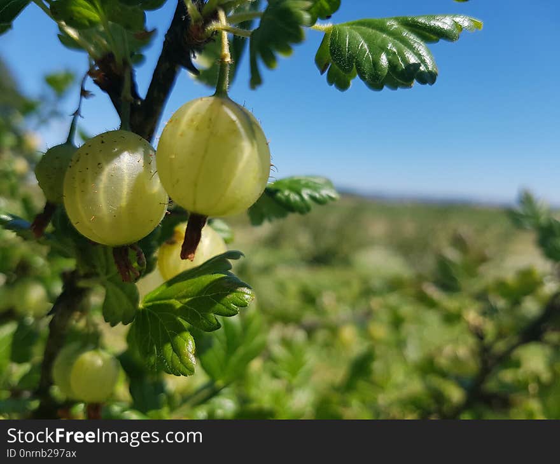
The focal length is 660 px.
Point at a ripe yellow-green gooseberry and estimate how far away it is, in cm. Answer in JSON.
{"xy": [212, 161], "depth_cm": 10.5}
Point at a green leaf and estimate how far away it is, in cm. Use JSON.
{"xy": [387, 49], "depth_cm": 11.4}
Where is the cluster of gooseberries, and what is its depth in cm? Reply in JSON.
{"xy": [184, 173], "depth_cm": 10.4}
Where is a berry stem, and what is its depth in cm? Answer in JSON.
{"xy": [223, 58], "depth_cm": 10.8}
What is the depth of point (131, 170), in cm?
11.1
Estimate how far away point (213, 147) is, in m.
0.105
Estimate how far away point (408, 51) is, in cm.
11.4
